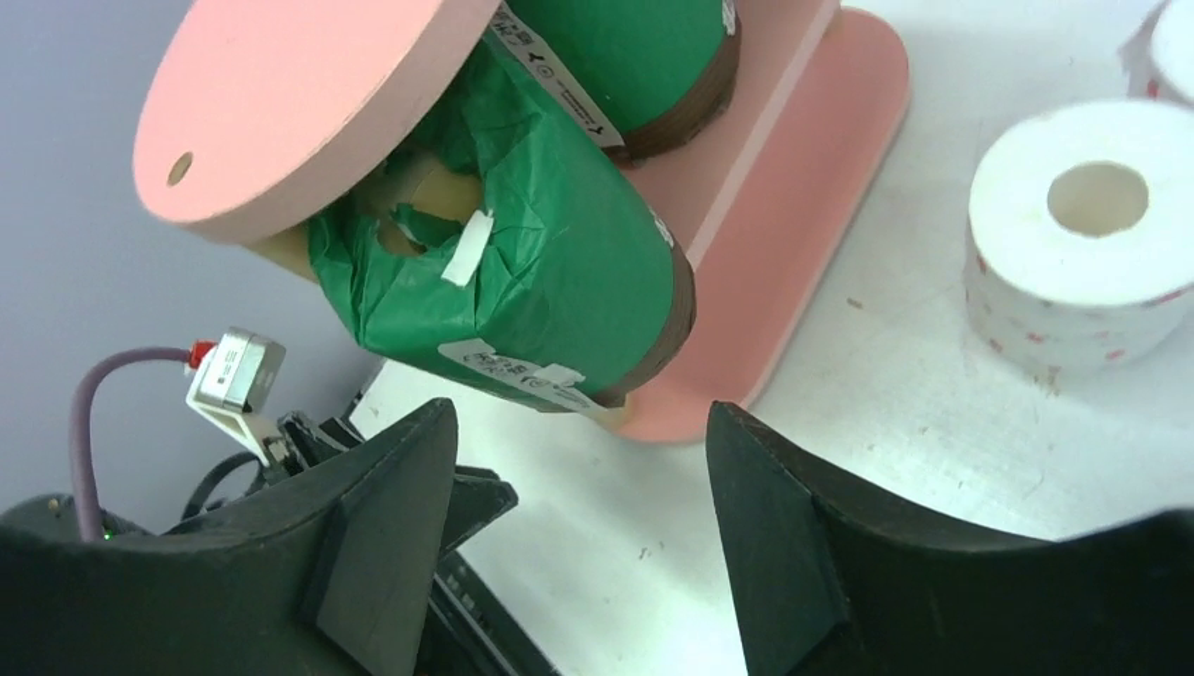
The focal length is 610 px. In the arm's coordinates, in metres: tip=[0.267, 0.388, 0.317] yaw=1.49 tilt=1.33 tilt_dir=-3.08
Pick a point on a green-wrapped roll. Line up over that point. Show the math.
Green-wrapped roll: pixel (558, 324)
Going straight down, the gripper lands at: (823, 537)
Gap right in the image ≈ -0.029 m
Gap up in the image ≈ 0.045 m
Image right, in the arm's axes = (cos(yaw), sin(yaw)) = (cos(1.49), sin(1.49)) = (0.081, 0.997)
Image up, in the arm's axes = (-sin(yaw), cos(yaw)) = (-0.997, 0.081)
Move = gap right * image right + gap up * image up = -0.029 * (0.081, 0.997) + 0.045 * (-0.997, 0.081) = (-0.047, -0.025) m
Target = tip + move = (0.267, 0.388) + (-0.047, -0.025) = (0.220, 0.363) m
Distance to move = sqrt((-0.047)^2 + (-0.025)^2) = 0.053 m
Already lined up (within 0.02 m)? 0.053 >= 0.02, so no
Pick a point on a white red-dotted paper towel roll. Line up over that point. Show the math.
White red-dotted paper towel roll: pixel (1158, 49)
Going straight down, the gripper lands at: (823, 537)
Gap right in the image ≈ 0.210 m
Gap up in the image ≈ 0.206 m
Image right, in the arm's axes = (cos(yaw), sin(yaw)) = (cos(1.49), sin(1.49)) = (0.081, 0.997)
Image up, in the arm's axes = (-sin(yaw), cos(yaw)) = (-0.997, 0.081)
Move = gap right * image right + gap up * image up = 0.210 * (0.081, 0.997) + 0.206 * (-0.997, 0.081) = (-0.188, 0.226) m
Target = tip + move = (0.267, 0.388) + (-0.188, 0.226) = (0.079, 0.614) m
Distance to move = sqrt((-0.188)^2 + 0.226^2) = 0.294 m
Already lined up (within 0.02 m)? 0.294 >= 0.02, so no
